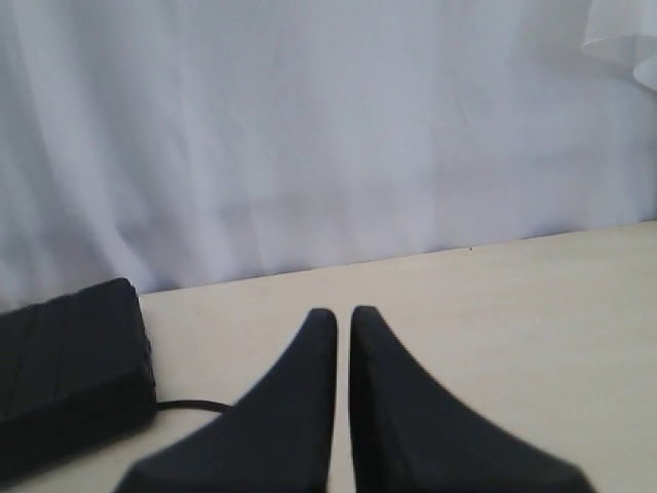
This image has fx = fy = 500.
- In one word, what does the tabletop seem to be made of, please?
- Wood
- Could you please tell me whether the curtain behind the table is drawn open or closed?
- Drawn closed
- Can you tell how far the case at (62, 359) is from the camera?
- 0.495 meters or so.
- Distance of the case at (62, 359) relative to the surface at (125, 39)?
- Roughly 0.399 meters in a straight line.
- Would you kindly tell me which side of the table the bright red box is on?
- The box is on the left side of the table, but it is black rather than bright red.
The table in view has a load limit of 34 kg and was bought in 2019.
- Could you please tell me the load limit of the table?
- The table's load limit is 34 kg.
